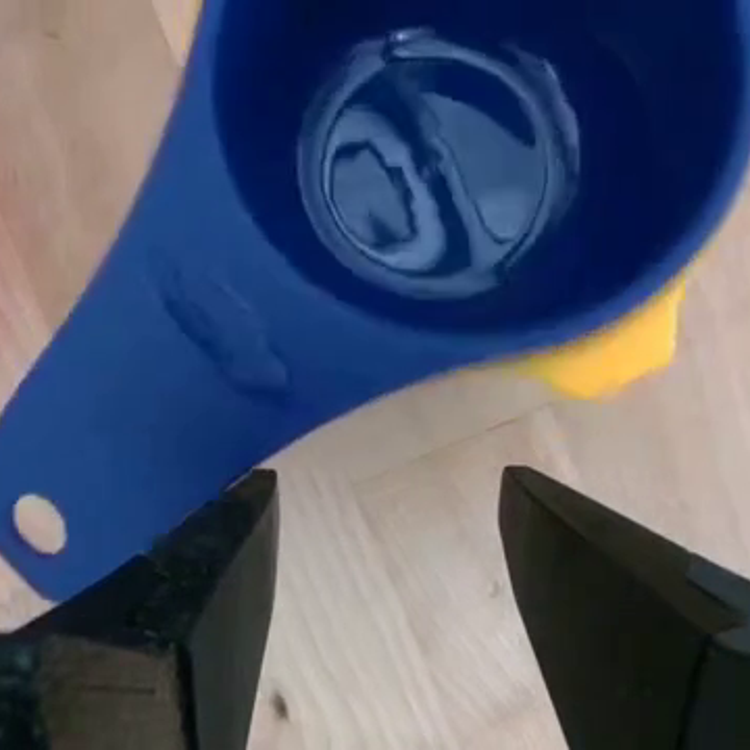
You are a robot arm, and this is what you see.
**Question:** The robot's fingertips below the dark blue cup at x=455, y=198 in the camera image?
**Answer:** Yes.

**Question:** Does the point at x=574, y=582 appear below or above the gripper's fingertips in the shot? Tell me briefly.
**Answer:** In the shot, the point at x=574, y=582 is below the gripper's fingertips.

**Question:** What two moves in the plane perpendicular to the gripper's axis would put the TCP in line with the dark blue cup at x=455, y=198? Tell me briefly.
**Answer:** It's 1.2 cm to the right and 4.4 cm up.

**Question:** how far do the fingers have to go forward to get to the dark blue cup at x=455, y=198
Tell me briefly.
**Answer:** I'd say 2.3 cm.

